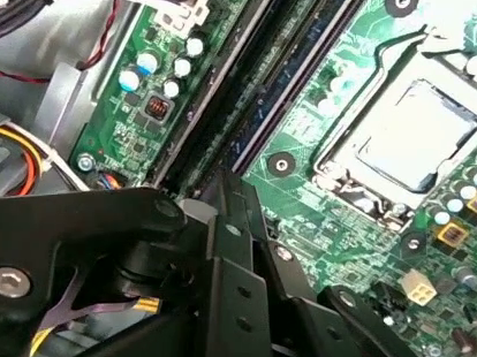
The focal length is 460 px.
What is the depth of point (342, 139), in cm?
18.8
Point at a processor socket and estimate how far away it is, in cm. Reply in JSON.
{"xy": [422, 115], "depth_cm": 17.9}
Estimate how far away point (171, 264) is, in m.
0.114
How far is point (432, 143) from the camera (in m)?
0.184
